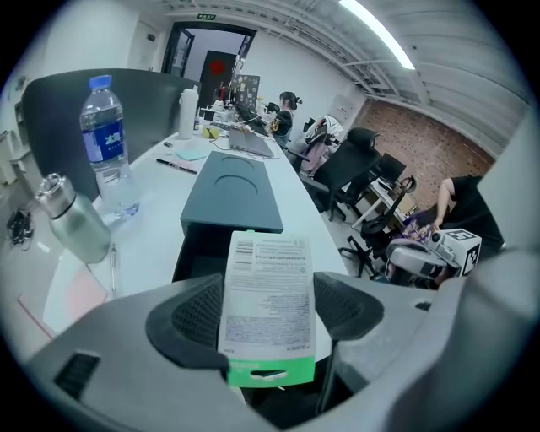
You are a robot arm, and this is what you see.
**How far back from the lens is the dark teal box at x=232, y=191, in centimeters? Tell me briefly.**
I'd estimate 21.4cm.

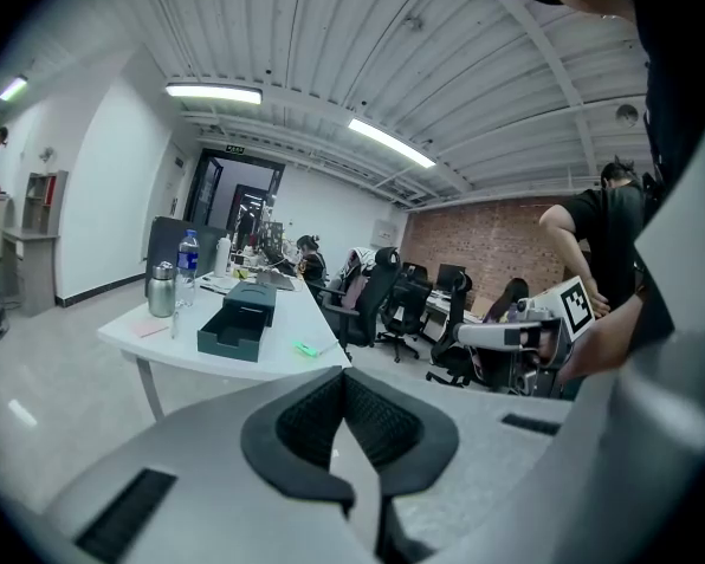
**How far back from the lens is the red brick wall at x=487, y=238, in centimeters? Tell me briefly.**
I'd estimate 251.5cm.

